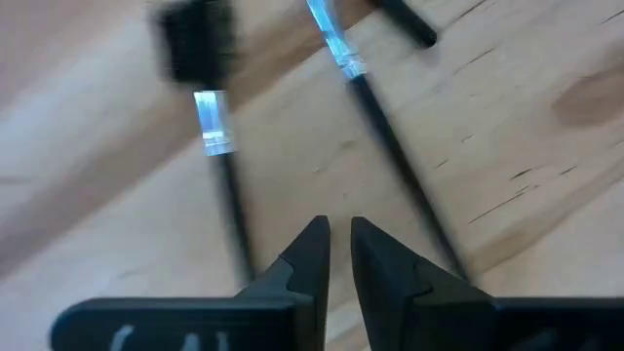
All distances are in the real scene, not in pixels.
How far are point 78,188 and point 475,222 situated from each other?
141mm

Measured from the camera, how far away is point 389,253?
7.7 cm

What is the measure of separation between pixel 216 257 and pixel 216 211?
0.057 ft

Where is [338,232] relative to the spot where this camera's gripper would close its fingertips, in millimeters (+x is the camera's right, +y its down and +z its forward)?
(-1, 0, 3)

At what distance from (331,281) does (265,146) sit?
5.4cm

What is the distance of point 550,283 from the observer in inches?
4.59

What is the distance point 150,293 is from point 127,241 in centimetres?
2.2

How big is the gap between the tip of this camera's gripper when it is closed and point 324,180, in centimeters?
1.9

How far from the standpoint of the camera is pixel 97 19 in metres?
0.10

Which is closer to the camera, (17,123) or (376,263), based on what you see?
(376,263)

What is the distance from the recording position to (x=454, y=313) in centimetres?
4.4

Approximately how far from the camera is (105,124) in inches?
4.17

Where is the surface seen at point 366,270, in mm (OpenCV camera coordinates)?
(14, 24, 83)

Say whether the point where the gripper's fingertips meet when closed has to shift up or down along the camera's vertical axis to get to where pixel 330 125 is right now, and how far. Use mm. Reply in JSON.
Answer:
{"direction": "up", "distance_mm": 37}

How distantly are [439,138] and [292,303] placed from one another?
0.09 metres

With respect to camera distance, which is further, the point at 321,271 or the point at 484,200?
the point at 484,200

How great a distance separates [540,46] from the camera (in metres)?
0.10

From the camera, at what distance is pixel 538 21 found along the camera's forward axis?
101 mm

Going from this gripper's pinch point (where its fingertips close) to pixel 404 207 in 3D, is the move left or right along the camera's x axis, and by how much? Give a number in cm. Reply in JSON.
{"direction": "right", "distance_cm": 2.2}

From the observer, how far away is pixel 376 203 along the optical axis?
0.364 ft

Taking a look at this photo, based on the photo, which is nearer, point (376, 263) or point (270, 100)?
point (376, 263)

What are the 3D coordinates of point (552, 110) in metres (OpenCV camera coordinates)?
(0.081, -0.023, 0.106)

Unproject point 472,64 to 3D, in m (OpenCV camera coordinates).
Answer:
(0.052, -0.038, 0.103)

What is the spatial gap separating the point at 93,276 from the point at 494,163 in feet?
0.49

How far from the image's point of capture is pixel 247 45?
10.2 centimetres
